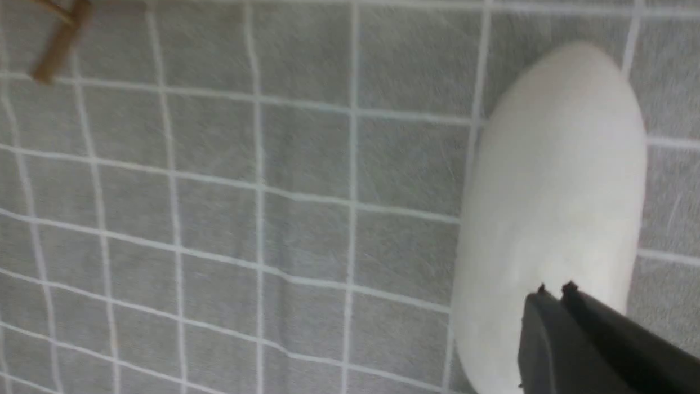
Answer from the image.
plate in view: no
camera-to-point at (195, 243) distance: 0.266 m
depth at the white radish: 0.167 m
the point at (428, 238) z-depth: 0.218 m
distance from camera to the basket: no basket visible
